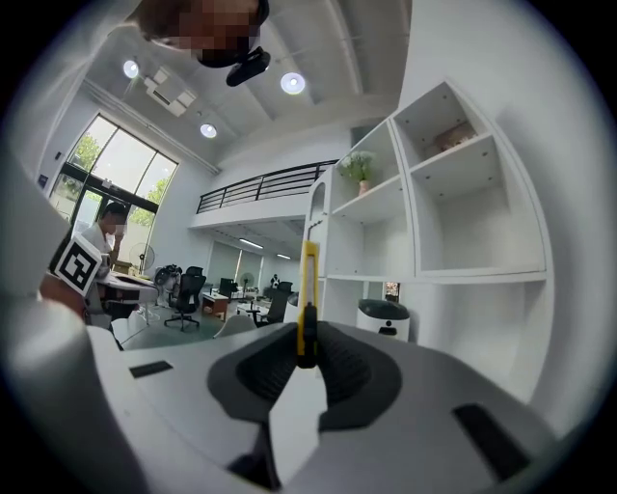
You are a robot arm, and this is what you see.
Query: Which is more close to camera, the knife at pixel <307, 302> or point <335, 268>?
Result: It's the knife at pixel <307, 302>.
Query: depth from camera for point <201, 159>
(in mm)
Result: Close to 3876 millimetres.
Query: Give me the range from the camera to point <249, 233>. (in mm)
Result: That's 4799 millimetres.
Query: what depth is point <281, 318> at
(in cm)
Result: Depth: 178.0 centimetres.
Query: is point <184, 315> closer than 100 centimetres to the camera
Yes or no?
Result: No
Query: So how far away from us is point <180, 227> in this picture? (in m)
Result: Approximately 3.847 metres.
